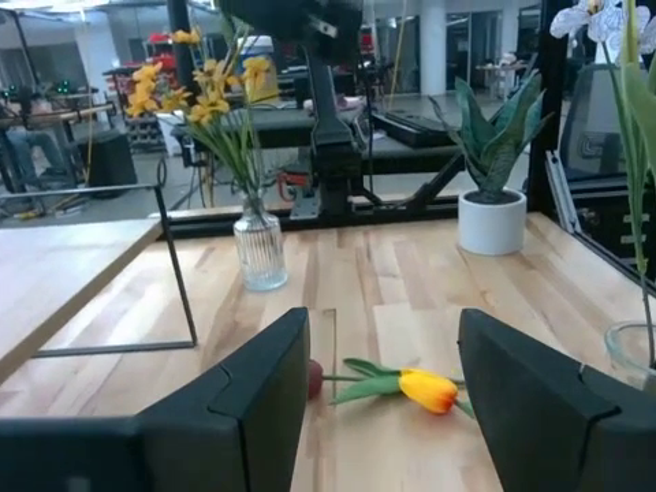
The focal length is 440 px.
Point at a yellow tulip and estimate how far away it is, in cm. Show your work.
Location: (428, 388)
Edge pixels: (400, 376), (454, 403)
Size in the image = √((454 − 400)² + (403 − 376)²) = 60 px
True size ≈ 5.2 cm
Depth = focal length × true size / size in the image = 440 × 5.2 / 60 = 38.1 cm
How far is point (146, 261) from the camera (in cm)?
73.9
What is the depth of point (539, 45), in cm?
66.3
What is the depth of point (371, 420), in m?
0.39
